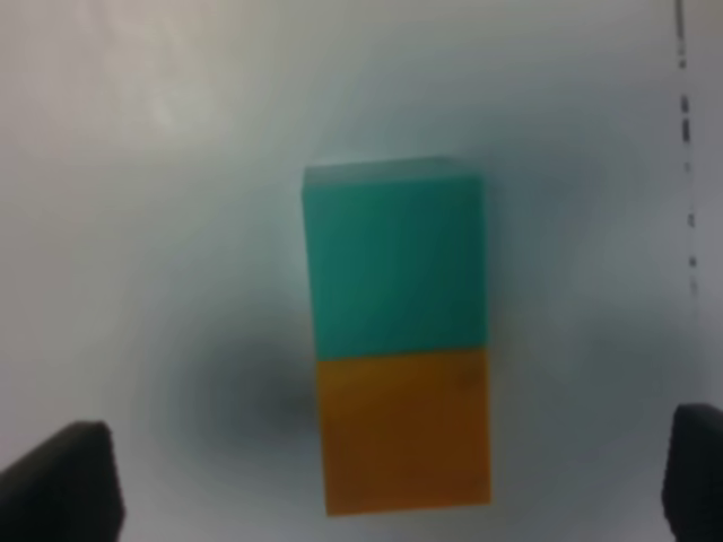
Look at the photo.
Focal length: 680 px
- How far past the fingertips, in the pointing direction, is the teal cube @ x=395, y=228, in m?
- Roughly 0.046 m.
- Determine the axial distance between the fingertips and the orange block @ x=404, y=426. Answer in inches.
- Roughly 1.5 in.
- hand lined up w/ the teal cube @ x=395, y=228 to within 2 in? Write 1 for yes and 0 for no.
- 1
